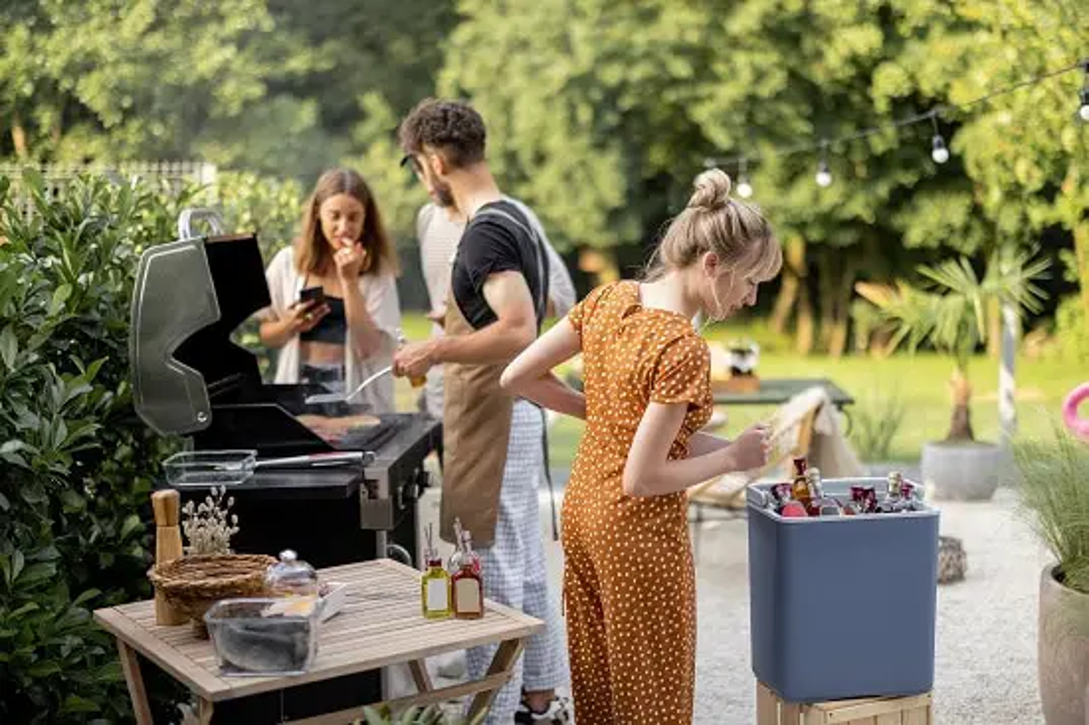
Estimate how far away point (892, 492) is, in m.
3.402
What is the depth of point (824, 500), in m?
3.365
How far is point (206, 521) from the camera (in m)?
3.152
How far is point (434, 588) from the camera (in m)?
2.967
